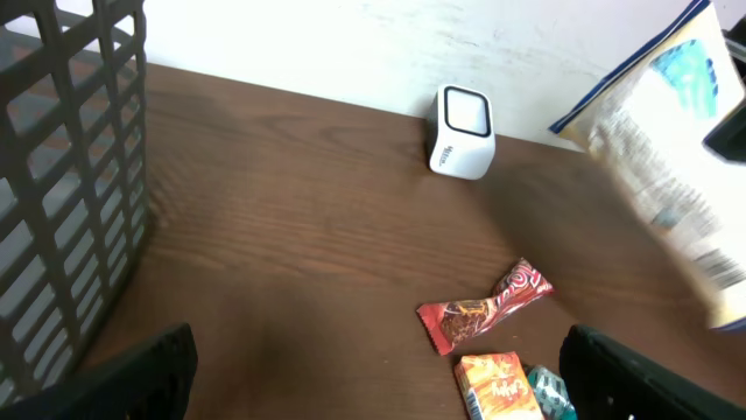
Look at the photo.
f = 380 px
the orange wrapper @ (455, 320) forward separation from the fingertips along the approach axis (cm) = 20.3
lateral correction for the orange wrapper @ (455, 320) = right
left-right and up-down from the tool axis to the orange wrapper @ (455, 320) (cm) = right: 7.5, down: 17.6
